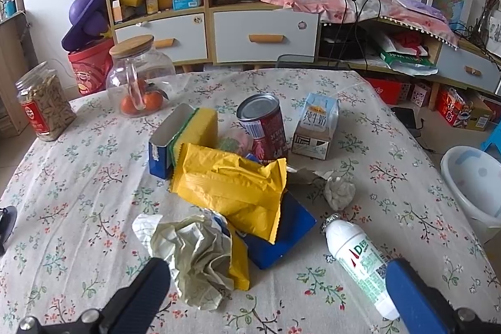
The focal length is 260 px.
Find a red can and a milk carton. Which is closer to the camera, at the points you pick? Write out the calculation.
Red can: at (263, 126), depth ≈ 27.0 cm
Milk carton: at (317, 126), depth ≈ 33.1 cm
Compare the depths: 27.0 < 33.1
Closer: red can
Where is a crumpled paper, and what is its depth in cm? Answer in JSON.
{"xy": [198, 256], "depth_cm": 20.9}
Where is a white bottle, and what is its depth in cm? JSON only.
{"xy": [360, 260], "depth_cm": 20.9}
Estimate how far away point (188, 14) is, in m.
0.707
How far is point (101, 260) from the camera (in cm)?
22.1
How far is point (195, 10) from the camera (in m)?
0.702
